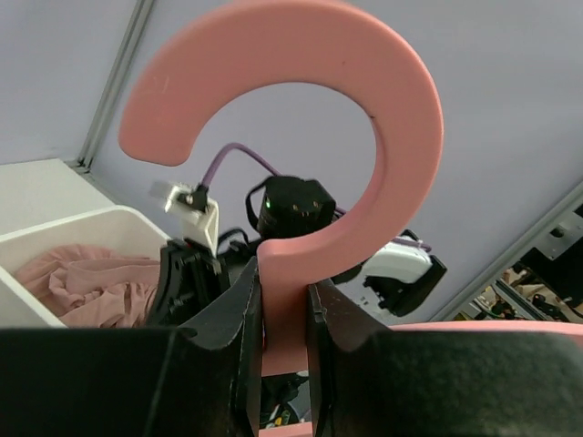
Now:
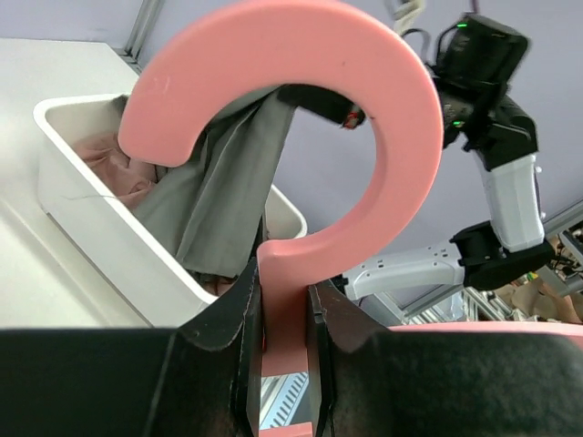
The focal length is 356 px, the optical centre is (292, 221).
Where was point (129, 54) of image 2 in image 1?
[82, 164]
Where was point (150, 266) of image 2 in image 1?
hidden
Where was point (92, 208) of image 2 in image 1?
hidden
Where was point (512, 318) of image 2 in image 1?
hidden
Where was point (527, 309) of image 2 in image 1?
hidden
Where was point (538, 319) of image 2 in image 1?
hidden
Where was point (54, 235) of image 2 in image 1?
out of view
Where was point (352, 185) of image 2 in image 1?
hidden
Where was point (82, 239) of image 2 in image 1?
hidden
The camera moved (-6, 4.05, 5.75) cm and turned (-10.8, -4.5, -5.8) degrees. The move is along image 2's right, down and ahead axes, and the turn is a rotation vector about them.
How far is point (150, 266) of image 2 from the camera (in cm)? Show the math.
Same point in image 1: hidden, so can't triangulate
Depth by eye ~ 42.3 cm
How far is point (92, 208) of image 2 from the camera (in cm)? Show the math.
Same point in image 1: hidden, so can't triangulate
Depth by eye ~ 43.1 cm
